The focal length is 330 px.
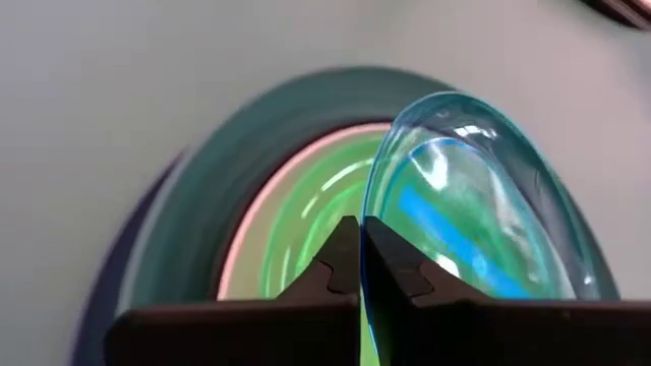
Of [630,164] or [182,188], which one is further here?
[630,164]

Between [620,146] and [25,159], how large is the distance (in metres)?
0.438

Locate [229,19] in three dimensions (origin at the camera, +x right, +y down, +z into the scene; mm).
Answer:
(-56, -95, 189)

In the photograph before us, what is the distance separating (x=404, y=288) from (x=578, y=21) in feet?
1.443

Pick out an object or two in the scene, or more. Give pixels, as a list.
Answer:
- held cyan plate [478, 193]

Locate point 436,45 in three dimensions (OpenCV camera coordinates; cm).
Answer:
(8.5, -10.7, 25.3)

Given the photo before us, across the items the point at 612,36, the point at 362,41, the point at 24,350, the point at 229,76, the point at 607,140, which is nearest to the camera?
the point at 24,350

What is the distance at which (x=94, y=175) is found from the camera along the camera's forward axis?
139 millimetres

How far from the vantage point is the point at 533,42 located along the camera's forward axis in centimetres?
30.9

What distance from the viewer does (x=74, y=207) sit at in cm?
13.3

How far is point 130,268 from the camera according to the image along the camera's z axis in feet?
0.421

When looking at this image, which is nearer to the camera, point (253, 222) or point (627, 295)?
point (253, 222)

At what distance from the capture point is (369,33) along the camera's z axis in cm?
22.9

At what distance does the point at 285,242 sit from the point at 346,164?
43mm

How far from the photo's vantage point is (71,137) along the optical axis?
5.52 inches

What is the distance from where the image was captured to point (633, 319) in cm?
3.5

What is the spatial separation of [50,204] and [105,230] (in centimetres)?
2.2

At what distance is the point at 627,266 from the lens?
256 millimetres
